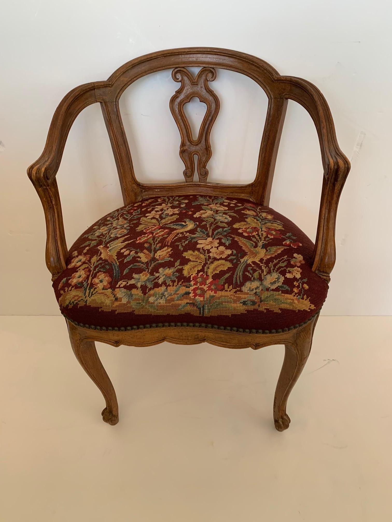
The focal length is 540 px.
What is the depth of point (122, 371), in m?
1.439
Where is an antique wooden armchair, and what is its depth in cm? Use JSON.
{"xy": [192, 233], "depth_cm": 107.0}
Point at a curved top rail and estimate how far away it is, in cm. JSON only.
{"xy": [193, 61], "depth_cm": 120.7}
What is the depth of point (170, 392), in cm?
136.2
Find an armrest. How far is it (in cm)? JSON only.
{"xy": [329, 164], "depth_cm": 96.3}
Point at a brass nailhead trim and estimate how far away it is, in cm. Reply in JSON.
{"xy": [186, 324], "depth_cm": 100.0}
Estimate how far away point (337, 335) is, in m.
1.556
